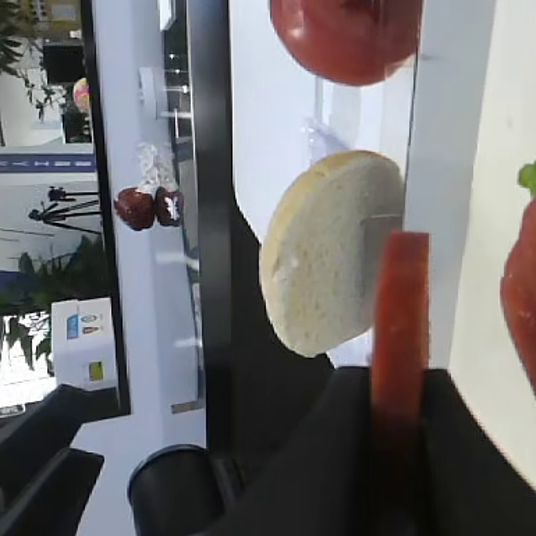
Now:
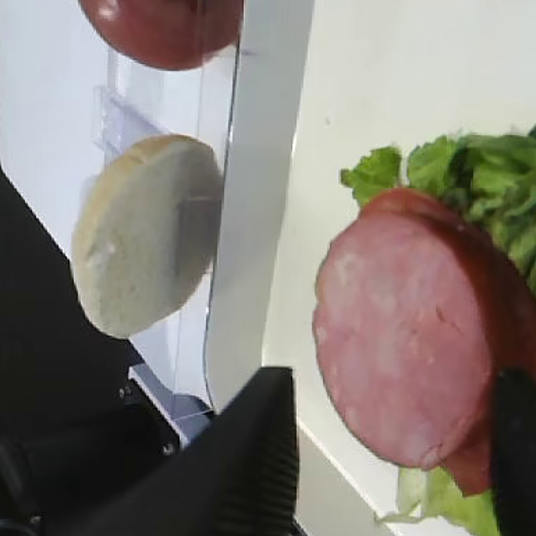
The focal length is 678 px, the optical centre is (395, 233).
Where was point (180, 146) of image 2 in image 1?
[363, 161]
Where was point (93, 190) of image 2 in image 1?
[280, 203]
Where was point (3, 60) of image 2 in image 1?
[241, 107]
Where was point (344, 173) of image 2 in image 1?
[523, 171]
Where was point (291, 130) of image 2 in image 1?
[473, 137]
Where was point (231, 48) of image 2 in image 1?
[413, 56]
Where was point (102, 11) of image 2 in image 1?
[291, 31]
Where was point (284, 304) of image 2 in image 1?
[469, 325]
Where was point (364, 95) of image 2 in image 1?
out of view
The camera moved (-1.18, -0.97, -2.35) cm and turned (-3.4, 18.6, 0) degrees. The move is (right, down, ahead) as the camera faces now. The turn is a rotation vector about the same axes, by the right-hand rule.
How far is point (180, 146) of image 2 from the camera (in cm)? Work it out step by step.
In image 1: (363, 161)
Lens distortion: small
Corrected for the turn = (363, 161) rotated by (3.4, -18.6, 0) degrees = (129, 113)
Parallax in x = 129 - 180 = -51 px
Pixels from centre = 129 - 395 = -266 px
Depth = (focal length * move right - pixels from centre * move ahead) / parallax = (678 * (-1.18) - (-266) * (-2.35)) / (-51) = (-800.04 - 625.1) / (-51) = -1425.14 / (-51) = 27.9 cm
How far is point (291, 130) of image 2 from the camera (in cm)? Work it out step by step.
In image 1: (473, 137)
Lens distortion: small
Corrected for the turn = (473, 137) rotated by (3.4, -18.6, 0) degrees = (250, 93)
Parallax in x = 250 - 291 = -41 px
Pixels from centre = 250 - 395 = -145 px
Depth = (focal length * move right - pixels from centre * move ahead) / parallax = (678 * (-1.18) - (-145) * (-2.35)) / (-41) = (-800.04 - 340.75) / (-41) = -1140.79 / (-41) = 27.8 cm
